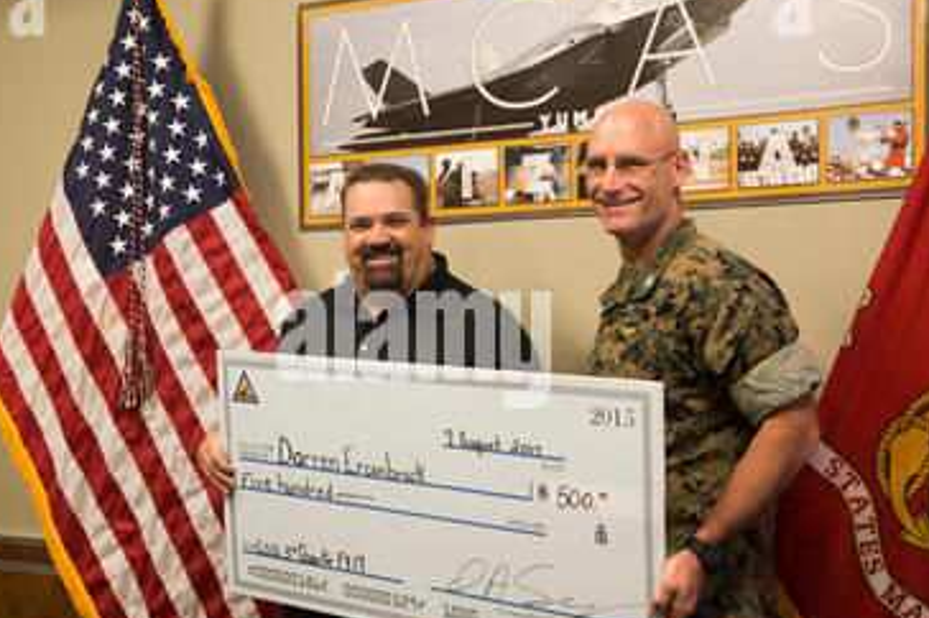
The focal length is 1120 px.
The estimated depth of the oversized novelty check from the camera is 1.89 m.
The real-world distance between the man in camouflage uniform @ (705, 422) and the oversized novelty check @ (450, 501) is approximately 0.44 m.
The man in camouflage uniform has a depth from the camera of 1.82 m.
